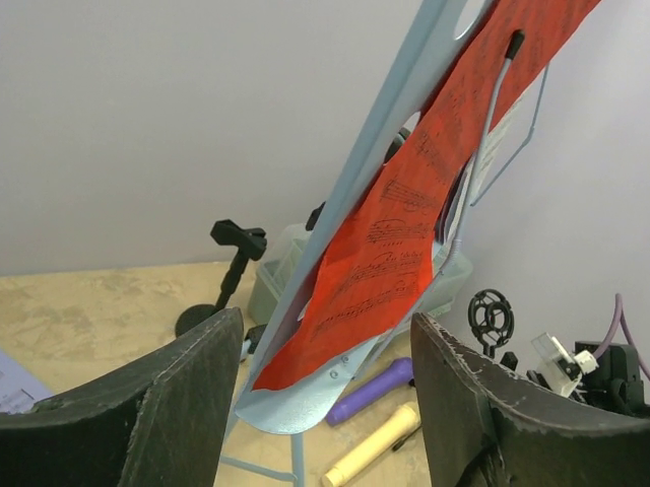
point (296, 44) z-depth: 668 mm
point (289, 50) observed depth: 670 mm
point (323, 100) depth estimate: 765 mm
point (568, 170) depth (from camera): 809 mm
point (79, 149) compared to point (423, 58), nearer: Point (423, 58)
depth to point (544, 287): 853 mm
point-to-point distance point (289, 50)–point (296, 44): 13 mm
